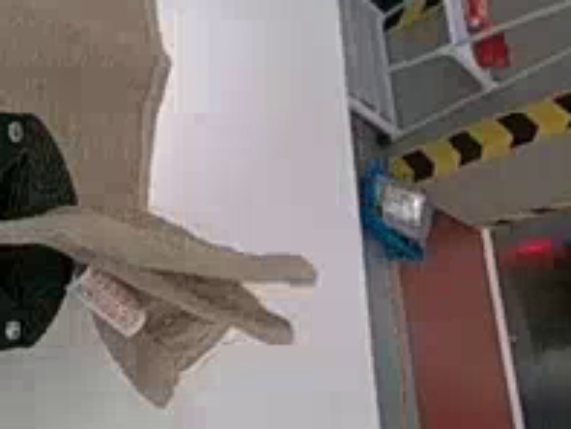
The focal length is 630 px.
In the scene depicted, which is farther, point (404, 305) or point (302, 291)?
point (404, 305)

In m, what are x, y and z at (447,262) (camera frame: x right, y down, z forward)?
(0.693, 0.205, 2.689)

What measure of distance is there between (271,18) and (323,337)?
0.741 ft

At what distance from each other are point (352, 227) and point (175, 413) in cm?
20.8

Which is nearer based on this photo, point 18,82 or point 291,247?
point 18,82

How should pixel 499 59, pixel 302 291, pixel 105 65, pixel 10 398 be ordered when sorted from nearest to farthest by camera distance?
1. pixel 10 398
2. pixel 105 65
3. pixel 302 291
4. pixel 499 59

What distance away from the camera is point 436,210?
2.689 metres

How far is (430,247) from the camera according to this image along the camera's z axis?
2579 mm

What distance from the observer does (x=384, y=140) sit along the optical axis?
2377 millimetres

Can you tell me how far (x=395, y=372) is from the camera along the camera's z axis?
211.1cm

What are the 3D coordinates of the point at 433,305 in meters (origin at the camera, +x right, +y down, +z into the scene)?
(0.584, 0.363, 2.487)

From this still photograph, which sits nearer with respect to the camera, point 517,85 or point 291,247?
point 291,247

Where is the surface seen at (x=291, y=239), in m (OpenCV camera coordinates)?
(0.003, 0.016, 0.395)

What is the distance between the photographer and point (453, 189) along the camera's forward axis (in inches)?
96.62

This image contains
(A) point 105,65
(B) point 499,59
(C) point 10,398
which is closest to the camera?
(C) point 10,398

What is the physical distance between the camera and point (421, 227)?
7.085 ft

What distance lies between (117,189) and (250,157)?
0.113 metres

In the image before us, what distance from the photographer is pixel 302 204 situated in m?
0.414

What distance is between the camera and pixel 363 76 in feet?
7.337

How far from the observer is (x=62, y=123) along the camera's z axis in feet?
0.909

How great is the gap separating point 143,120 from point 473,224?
272.3 centimetres

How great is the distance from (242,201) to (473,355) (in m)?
2.510

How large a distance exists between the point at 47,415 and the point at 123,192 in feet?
0.340
